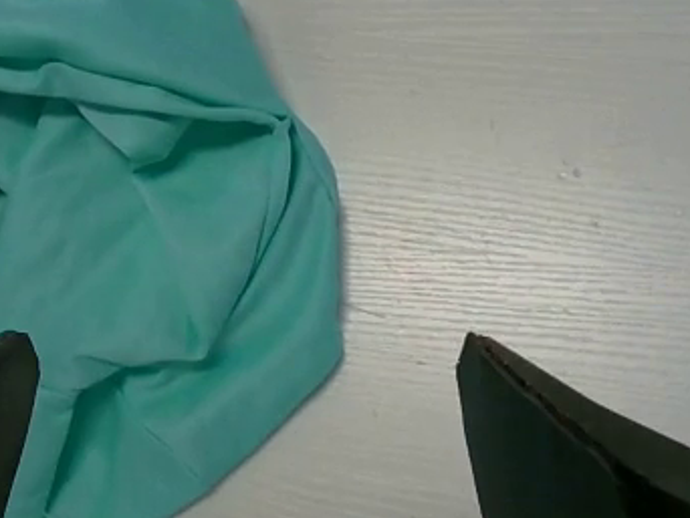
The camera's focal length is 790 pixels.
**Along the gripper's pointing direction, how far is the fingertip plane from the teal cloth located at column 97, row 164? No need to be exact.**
175 millimetres

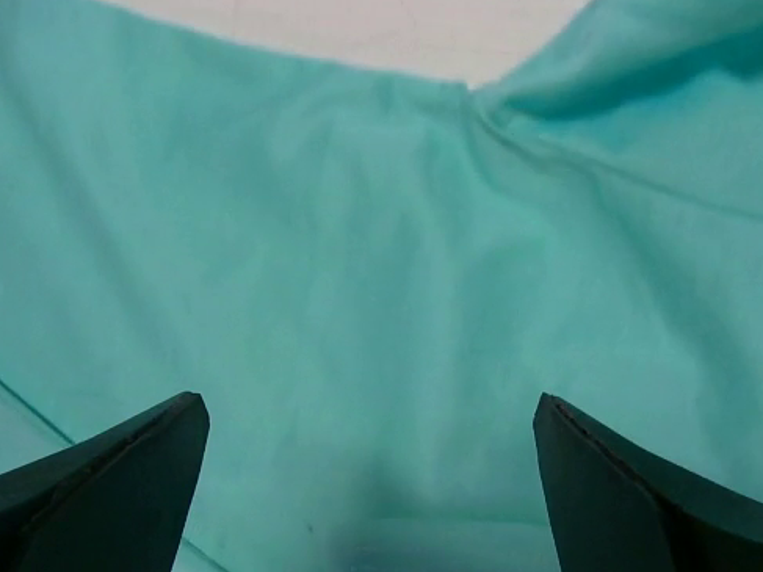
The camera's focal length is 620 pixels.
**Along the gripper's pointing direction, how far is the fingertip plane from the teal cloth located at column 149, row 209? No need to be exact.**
132 millimetres

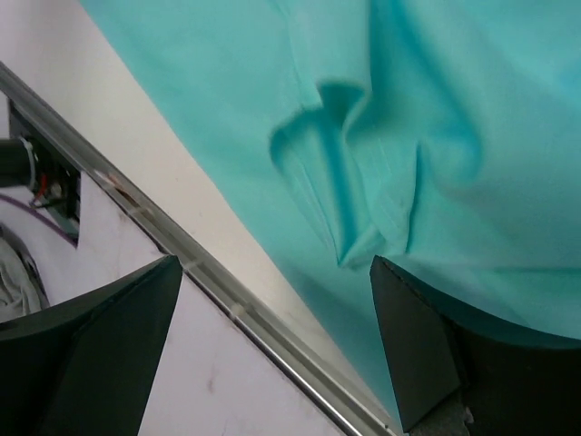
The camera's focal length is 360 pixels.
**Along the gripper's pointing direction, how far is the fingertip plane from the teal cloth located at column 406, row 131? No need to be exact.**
61 millimetres

